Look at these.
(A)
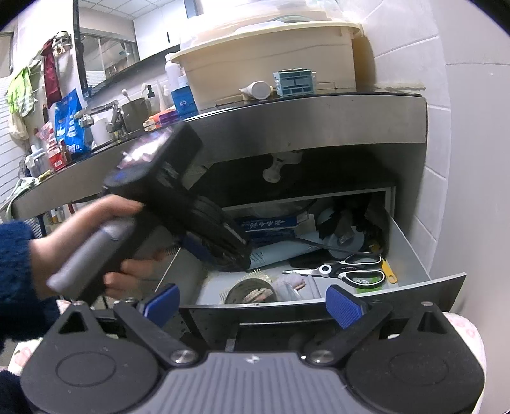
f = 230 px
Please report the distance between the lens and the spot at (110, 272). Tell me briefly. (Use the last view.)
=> The scene depth at the spot at (110, 272) is 179 millimeters.
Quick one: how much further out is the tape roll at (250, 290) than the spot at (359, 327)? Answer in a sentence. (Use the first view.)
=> How much farther the tape roll at (250, 290) is than the spot at (359, 327) from the camera: 318 millimeters.
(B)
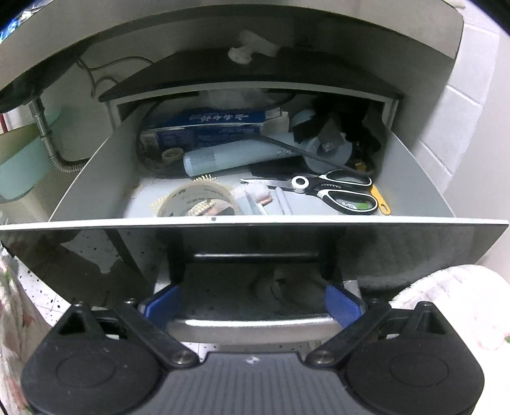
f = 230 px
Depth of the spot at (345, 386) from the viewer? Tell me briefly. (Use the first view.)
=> The spot at (345, 386) sits 45 millimeters from the camera.
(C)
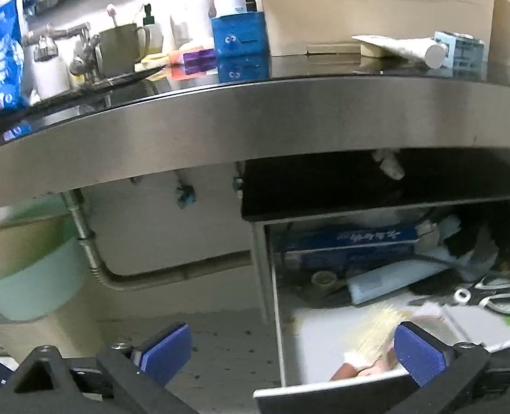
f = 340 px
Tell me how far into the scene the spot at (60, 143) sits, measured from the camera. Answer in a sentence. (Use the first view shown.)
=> The estimated depth of the spot at (60, 143) from the camera is 712 millimeters.
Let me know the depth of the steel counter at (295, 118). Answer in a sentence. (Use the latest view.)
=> The z-distance from the camera to the steel counter at (295, 118) is 309 millimeters.
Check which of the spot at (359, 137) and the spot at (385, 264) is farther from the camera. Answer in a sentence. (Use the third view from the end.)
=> Of the spot at (359, 137) and the spot at (385, 264), the more remote from the camera is the spot at (385, 264).
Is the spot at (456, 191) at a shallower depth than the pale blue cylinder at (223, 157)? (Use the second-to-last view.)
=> yep
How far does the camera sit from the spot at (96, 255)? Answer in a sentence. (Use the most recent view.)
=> From where the picture was taken, the spot at (96, 255) is about 686 millimeters away.
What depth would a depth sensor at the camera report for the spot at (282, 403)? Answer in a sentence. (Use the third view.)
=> The distance from the camera to the spot at (282, 403) is 226 millimeters.
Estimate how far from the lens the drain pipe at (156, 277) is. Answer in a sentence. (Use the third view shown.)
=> The distance from the camera to the drain pipe at (156, 277) is 757 millimeters.
